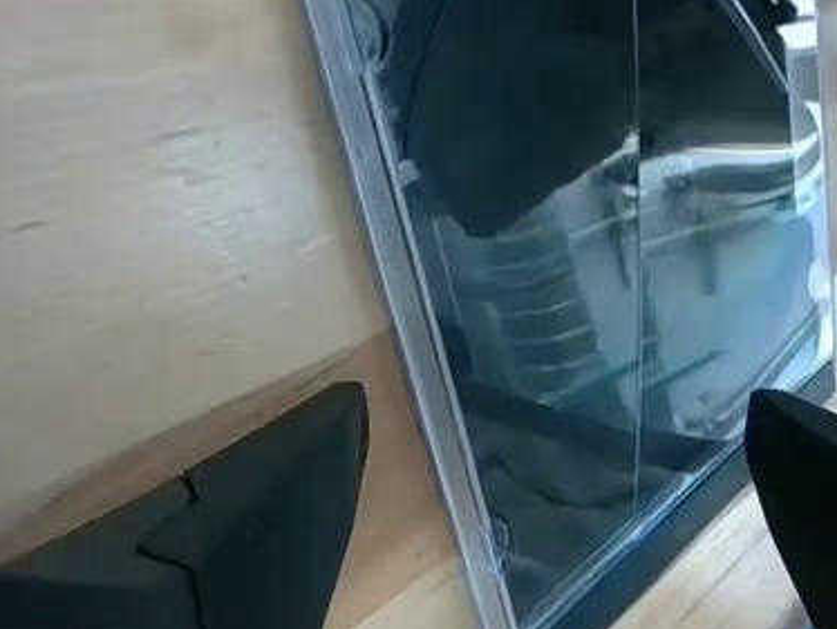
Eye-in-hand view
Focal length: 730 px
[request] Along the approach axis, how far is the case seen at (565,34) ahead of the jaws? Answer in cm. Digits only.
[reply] 4.0
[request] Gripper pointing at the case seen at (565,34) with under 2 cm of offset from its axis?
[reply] No
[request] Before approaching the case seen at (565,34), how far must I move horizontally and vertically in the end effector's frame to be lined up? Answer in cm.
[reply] 0.1 to the right, 5.6 up
